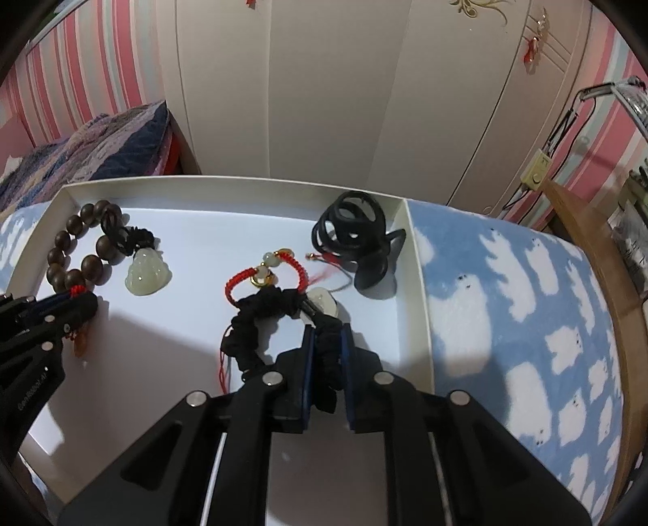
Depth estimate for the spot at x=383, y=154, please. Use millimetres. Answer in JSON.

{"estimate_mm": 863}

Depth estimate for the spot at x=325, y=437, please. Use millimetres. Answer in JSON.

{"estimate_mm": 103}

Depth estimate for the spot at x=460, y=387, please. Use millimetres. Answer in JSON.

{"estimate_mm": 121}

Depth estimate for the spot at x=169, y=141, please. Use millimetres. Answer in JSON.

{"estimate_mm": 677}

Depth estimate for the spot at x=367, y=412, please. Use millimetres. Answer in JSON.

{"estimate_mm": 63}

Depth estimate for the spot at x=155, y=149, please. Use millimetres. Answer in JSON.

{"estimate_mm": 617}

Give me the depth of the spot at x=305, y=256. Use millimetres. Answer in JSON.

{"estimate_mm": 159}

